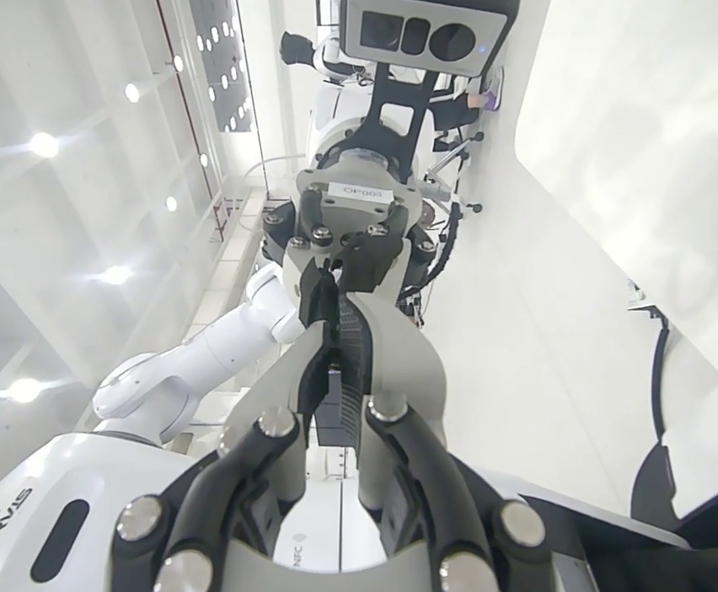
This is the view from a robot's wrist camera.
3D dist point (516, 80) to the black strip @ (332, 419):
2.54 m
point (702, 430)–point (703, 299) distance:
0.50 m
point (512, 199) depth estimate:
2.21 m
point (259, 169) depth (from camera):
7.64 m
